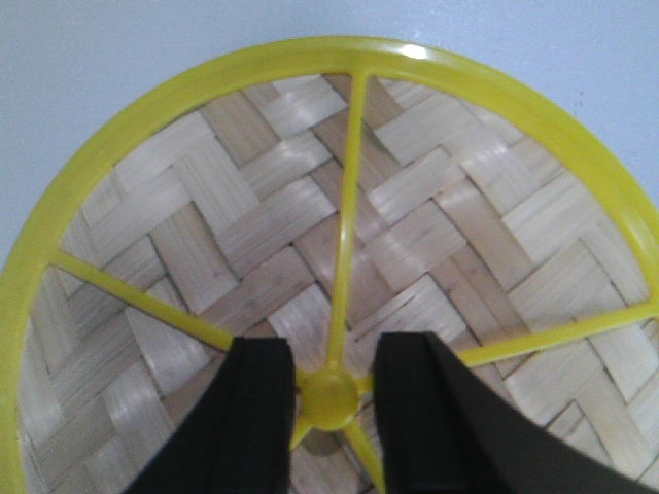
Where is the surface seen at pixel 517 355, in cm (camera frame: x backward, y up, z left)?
(-13.8, -3.2, -5.2)

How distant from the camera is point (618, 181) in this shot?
0.506 feet

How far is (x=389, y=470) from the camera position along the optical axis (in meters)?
0.093

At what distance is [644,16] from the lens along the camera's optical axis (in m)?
0.300

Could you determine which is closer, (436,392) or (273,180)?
(436,392)

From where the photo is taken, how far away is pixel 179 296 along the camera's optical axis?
140mm

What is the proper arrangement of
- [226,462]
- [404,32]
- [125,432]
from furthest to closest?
[404,32] > [125,432] > [226,462]

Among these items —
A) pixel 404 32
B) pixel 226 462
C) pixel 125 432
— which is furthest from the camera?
pixel 404 32

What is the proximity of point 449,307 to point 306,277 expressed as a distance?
4.0 cm

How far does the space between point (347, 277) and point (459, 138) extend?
0.057m

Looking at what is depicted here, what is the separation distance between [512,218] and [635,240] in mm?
37

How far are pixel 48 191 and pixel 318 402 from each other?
4.12 inches

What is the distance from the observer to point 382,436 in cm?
10.3

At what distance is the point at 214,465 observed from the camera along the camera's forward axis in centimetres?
7.7

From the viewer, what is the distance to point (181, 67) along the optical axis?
30.1 centimetres

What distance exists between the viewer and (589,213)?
0.502ft

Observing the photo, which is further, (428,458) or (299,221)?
(299,221)

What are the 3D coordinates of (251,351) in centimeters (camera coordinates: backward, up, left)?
(-10.9, -2.5, 1.6)

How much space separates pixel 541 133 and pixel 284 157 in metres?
0.079

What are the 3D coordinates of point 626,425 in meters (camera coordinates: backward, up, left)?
(-0.139, -0.052, -0.082)

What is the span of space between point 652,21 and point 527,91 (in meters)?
0.208

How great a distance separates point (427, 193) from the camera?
0.487 ft

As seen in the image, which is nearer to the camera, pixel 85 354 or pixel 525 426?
pixel 525 426
